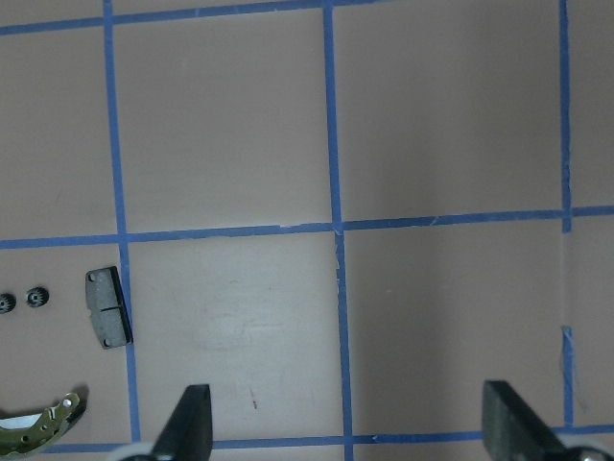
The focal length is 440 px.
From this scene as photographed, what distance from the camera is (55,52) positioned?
49.1cm

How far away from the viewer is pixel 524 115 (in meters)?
0.470

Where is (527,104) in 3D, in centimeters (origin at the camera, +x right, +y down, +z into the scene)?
(23.0, -13.5, 46.9)

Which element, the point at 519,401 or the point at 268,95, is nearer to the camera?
the point at 519,401

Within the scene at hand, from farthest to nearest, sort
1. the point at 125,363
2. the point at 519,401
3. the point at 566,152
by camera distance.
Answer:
the point at 125,363, the point at 566,152, the point at 519,401

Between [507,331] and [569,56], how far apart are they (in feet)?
0.979

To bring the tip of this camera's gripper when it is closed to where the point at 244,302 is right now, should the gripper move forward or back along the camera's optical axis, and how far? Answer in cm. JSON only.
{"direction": "forward", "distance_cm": 33.4}

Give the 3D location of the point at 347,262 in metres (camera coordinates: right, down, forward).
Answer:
(0.042, 0.033, 0.487)

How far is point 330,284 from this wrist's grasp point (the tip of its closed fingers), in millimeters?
329

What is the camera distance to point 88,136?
49.4cm

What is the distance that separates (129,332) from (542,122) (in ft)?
1.646

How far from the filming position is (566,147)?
18.47 inches

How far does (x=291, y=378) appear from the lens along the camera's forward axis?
0.497 metres

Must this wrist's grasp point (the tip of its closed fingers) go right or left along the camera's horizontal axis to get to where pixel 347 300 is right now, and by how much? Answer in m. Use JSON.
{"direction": "right", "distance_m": 0.030}

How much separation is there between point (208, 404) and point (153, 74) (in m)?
0.436

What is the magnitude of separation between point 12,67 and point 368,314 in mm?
482

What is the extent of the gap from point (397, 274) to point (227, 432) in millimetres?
262

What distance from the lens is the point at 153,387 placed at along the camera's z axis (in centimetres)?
50.4

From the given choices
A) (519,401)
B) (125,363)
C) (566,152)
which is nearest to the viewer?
(519,401)

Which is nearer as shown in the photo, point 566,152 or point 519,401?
point 519,401

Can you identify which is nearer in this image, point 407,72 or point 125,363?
point 407,72

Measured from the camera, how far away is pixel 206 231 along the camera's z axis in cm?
49.3

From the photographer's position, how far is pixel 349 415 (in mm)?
495

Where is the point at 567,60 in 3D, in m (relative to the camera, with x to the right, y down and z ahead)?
(0.270, -0.179, 0.465)

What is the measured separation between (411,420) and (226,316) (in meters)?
0.234

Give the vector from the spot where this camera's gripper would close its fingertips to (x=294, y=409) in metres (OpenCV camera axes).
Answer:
(-0.030, 0.141, 0.338)

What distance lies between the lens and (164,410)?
0.505 m
